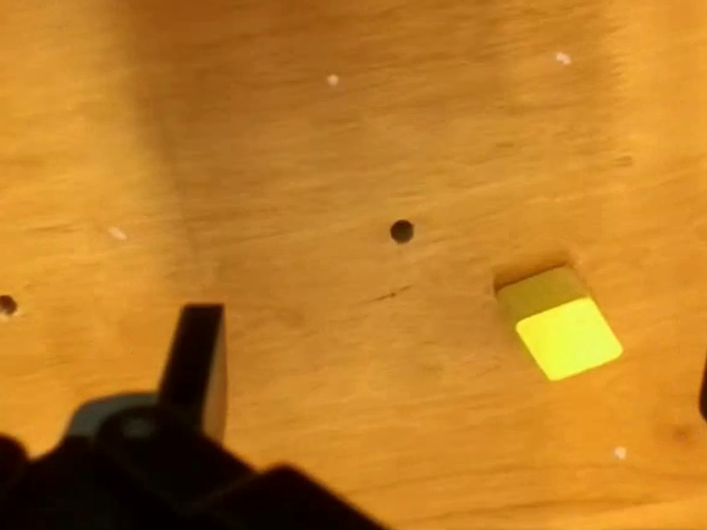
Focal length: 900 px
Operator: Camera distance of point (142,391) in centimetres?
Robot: 36.1
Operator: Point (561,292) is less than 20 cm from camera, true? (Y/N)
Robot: N
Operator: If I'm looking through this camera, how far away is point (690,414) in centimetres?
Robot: 37.5
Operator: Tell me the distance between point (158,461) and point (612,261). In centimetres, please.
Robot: 27.7
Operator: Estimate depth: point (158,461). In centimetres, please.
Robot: 10.6
